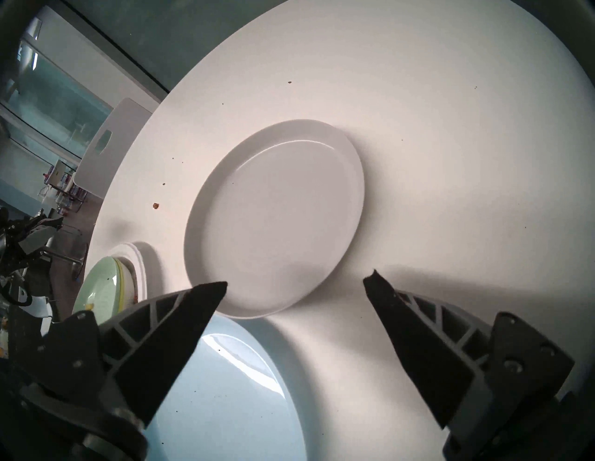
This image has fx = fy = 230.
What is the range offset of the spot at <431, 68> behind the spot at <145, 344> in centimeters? 12.7 cm
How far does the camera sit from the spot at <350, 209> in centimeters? 17.1 cm
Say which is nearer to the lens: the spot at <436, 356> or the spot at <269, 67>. The spot at <436, 356>
